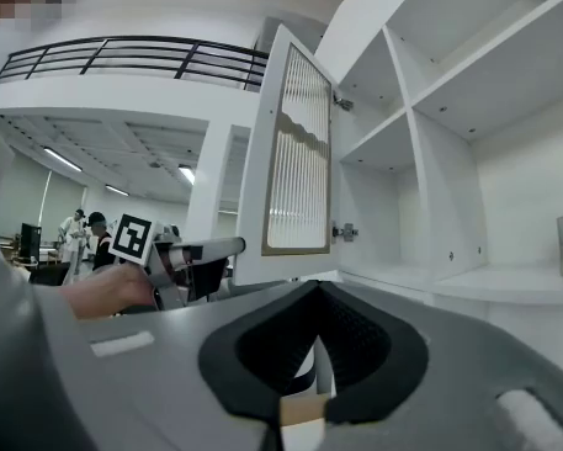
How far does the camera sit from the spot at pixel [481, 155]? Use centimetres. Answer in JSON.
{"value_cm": 25.9}
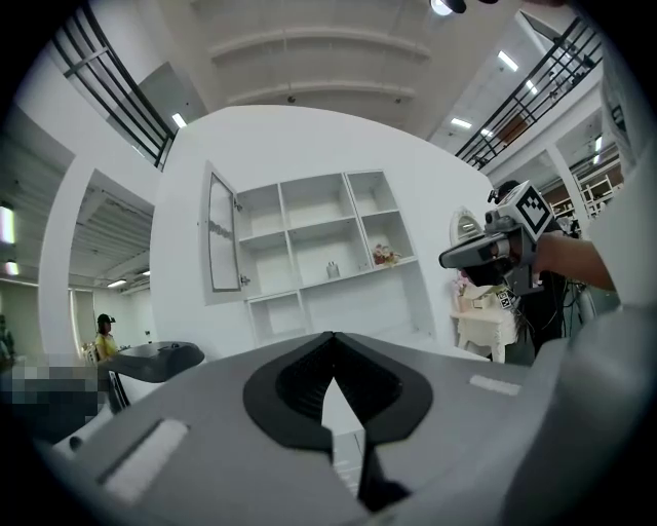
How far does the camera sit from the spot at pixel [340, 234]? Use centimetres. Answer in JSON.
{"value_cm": 106.1}
